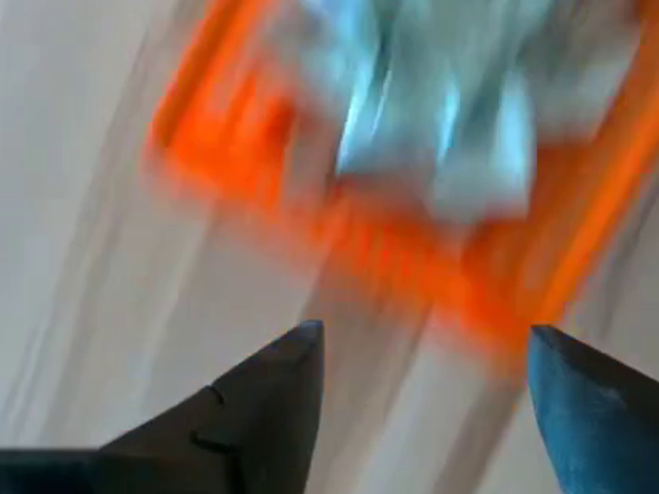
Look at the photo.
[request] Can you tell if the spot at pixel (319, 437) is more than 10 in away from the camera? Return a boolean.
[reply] false
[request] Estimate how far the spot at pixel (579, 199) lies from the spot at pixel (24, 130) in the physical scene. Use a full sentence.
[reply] The spot at pixel (24, 130) and the spot at pixel (579, 199) are 184 mm apart.
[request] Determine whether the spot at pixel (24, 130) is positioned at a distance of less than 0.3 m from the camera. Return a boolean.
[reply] true
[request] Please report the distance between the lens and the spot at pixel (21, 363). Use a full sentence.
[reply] The spot at pixel (21, 363) sits 197 mm from the camera.
